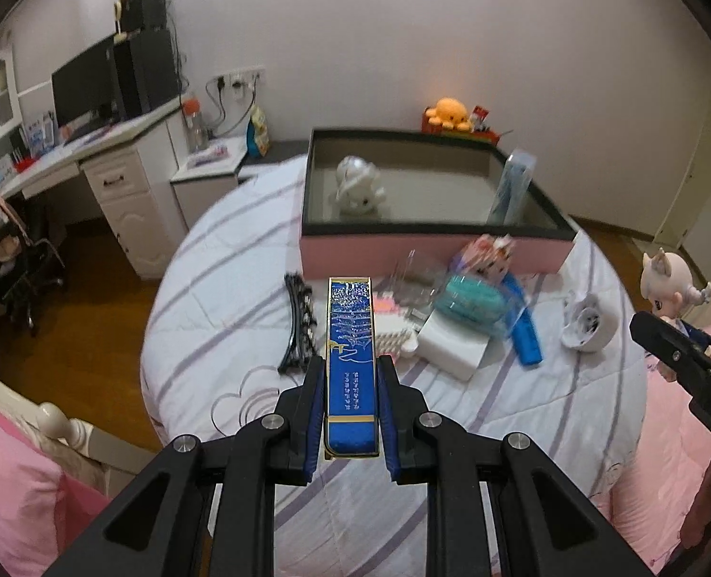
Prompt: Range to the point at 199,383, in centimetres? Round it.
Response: 18 cm

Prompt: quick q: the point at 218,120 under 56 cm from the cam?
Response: no

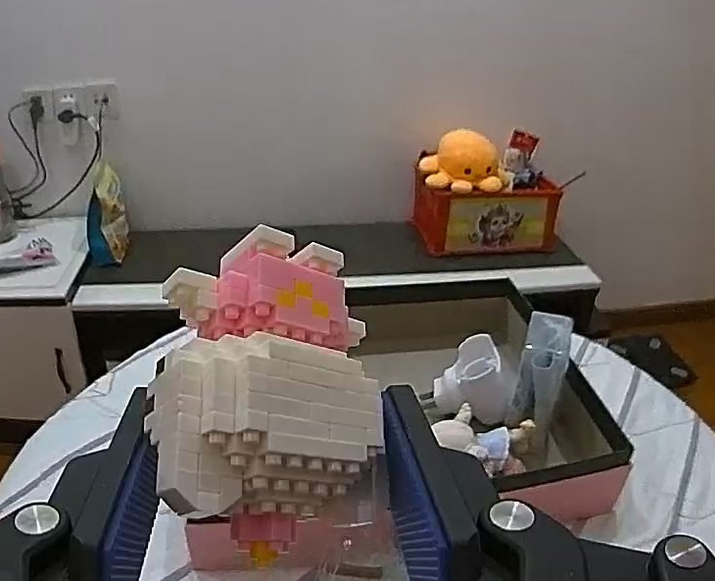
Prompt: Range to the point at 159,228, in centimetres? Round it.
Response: 147 cm

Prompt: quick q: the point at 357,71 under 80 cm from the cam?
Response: no

